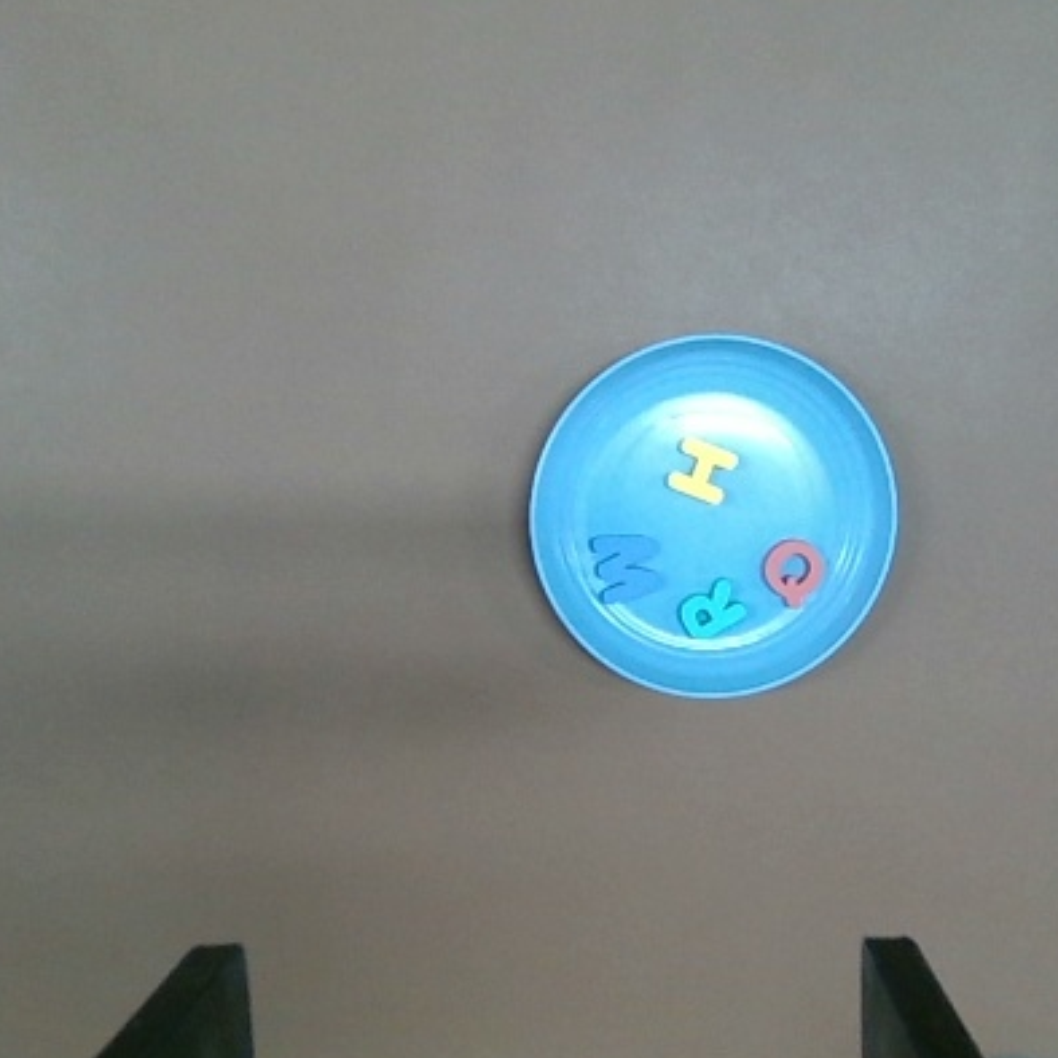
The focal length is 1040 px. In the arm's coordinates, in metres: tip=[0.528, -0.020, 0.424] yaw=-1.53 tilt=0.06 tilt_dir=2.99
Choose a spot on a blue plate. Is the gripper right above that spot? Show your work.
Blue plate: pixel (836, 482)
Spot straight below the gripper: (607, 550)
Error right in the picture ≈ 0.127 m
Error up in the picture ≈ 0.036 m
Picture right, in the arm's axes = (cos(yaw), sin(yaw)) = (cos(-1.53), sin(-1.53)) = (0.041, -0.999)
Picture up, in the arm's axes = (-sin(yaw), cos(yaw)) = (0.999, 0.041)
Move = error right × picture right + error up × picture up = 0.127 × (0.041, -0.999) + 0.036 × (0.999, 0.041) = (0.041, -0.125) m
New position = tip + move = (0.528, -0.020) + (0.041, -0.125) = (0.569, -0.145) m
Length of the move = √(0.041² + (-0.125)²) = 0.132 m
Lined up (within 0.02 m)? 0.132 ≥ 0.02, so no
